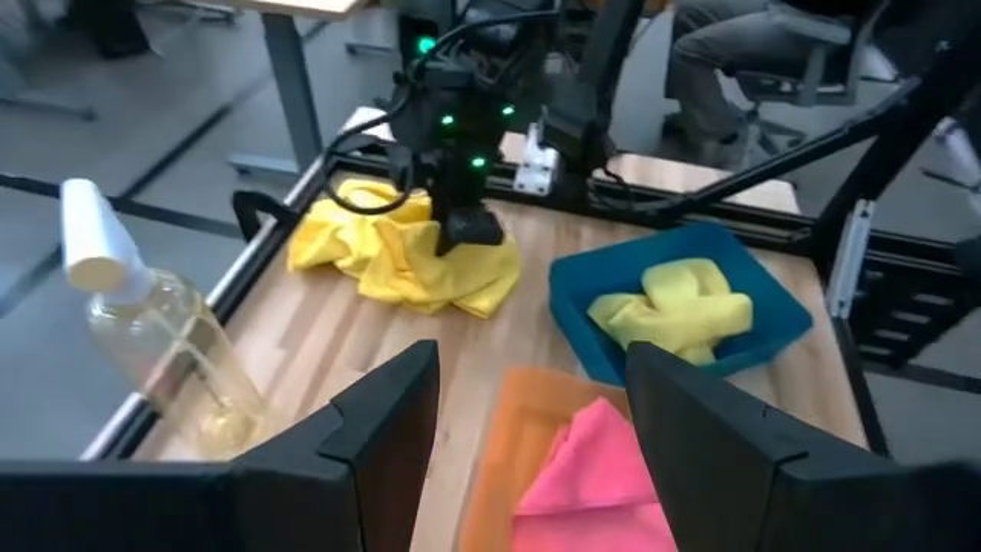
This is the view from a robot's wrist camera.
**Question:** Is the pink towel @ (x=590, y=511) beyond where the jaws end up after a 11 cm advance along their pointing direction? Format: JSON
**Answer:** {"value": true}

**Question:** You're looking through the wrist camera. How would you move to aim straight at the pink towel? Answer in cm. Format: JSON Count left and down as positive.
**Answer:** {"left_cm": -7.4, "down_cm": 28.5}

